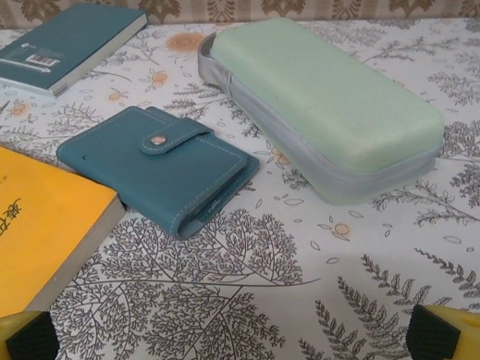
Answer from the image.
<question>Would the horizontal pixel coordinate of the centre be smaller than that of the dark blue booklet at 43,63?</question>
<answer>No.</answer>
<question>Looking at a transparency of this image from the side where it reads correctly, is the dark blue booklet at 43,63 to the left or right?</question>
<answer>Left.</answer>
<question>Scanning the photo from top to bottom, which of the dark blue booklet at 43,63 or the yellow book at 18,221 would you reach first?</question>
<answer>The dark blue booklet.</answer>
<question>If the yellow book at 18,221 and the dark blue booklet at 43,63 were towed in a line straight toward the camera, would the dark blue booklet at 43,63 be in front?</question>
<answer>No.</answer>
